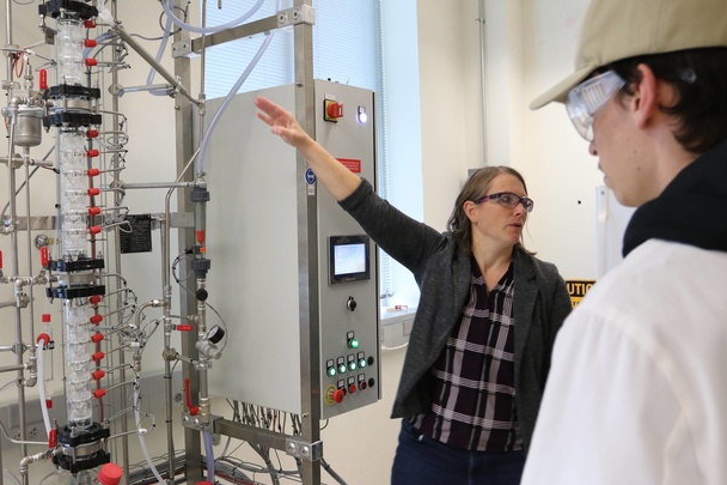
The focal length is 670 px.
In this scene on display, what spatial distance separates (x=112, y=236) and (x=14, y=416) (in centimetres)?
69

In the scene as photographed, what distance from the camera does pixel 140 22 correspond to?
8.34 feet

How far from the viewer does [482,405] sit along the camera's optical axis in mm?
1849

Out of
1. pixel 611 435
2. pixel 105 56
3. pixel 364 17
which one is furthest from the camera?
pixel 364 17

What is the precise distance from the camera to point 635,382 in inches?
23.2

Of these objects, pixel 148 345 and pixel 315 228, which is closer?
pixel 315 228

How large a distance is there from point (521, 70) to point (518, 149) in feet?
1.92

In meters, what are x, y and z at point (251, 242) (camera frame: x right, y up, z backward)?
(-0.38, 0.00, -2.29)

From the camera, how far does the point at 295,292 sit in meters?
2.18

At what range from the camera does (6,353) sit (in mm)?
2097

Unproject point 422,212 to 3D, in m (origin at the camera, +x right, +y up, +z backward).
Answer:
(0.37, 0.19, -4.23)

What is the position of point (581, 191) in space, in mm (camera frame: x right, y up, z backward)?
(1495, 353, -4704)

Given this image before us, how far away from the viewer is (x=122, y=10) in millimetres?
2476

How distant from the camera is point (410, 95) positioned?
4.28 metres

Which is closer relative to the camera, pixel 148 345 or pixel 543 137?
pixel 148 345

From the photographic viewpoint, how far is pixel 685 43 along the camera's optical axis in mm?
715

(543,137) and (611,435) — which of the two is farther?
(543,137)

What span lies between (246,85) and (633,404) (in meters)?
3.17

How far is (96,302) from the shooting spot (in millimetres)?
1757

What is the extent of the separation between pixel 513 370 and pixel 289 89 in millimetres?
1112

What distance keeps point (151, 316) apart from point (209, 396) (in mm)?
384

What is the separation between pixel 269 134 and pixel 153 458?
4.22 feet

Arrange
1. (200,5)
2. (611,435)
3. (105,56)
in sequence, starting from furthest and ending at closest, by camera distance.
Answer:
1. (200,5)
2. (105,56)
3. (611,435)
